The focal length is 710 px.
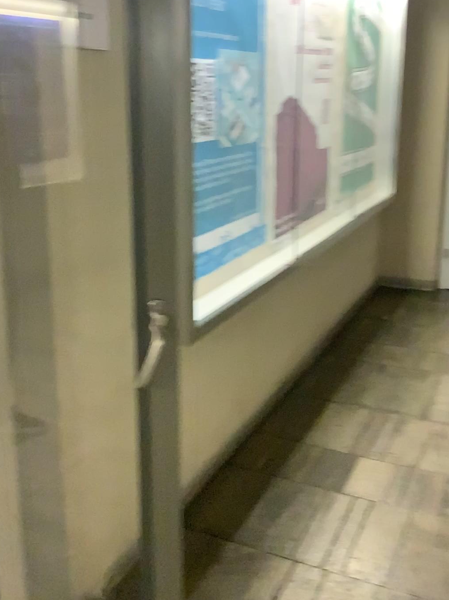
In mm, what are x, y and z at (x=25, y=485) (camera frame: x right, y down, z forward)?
(-496, 461, 1791)

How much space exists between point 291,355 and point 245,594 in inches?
58.4

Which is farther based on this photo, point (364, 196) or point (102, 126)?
point (364, 196)

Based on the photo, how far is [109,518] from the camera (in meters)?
2.13

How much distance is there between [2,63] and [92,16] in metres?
0.35

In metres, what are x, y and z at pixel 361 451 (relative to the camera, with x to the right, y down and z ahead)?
(0.57, 0.64, 3.06)

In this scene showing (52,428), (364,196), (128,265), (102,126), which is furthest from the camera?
(364,196)

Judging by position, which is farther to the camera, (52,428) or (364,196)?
(364,196)

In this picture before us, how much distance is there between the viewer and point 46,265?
1.65 meters

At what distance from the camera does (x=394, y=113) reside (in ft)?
15.5

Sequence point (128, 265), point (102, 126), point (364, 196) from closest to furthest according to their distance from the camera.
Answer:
point (102, 126)
point (128, 265)
point (364, 196)

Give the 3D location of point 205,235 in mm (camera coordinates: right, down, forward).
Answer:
(-65, -217, 2390)

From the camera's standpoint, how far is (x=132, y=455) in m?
2.18

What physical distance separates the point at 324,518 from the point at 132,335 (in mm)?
1378

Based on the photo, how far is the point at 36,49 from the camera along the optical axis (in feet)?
4.24

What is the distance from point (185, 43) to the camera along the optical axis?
1.36m

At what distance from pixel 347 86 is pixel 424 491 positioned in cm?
210

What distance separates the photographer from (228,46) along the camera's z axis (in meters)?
2.40

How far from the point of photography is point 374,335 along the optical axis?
173 inches

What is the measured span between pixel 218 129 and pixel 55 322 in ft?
3.35

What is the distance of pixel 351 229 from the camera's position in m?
4.24

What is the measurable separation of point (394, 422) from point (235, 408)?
828 mm
